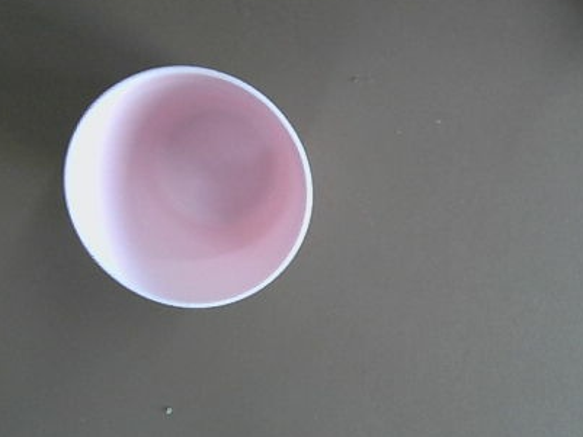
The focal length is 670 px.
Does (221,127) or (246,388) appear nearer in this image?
(221,127)

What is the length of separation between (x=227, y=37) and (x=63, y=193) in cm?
9.8

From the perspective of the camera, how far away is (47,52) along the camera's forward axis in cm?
28.7

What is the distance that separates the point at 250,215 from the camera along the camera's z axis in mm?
297

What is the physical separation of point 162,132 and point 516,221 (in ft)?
0.529

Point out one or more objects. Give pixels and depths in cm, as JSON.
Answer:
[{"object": "upright pink cup", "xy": [189, 185], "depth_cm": 29.6}]

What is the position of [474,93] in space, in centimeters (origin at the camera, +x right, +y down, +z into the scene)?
(7.9, -5.4, 29.0)

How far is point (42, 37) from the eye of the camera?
0.286 meters

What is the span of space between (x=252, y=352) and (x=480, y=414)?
0.377 feet

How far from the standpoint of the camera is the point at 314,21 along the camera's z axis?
0.285 meters

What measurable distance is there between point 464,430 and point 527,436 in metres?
0.032

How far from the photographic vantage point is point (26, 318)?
12.10 inches

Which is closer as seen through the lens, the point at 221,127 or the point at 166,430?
the point at 221,127

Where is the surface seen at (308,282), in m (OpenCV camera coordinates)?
(0.008, 0.029, 0.305)

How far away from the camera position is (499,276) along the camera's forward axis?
0.999 ft

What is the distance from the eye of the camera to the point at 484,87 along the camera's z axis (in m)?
0.290

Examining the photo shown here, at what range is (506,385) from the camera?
1.030 ft
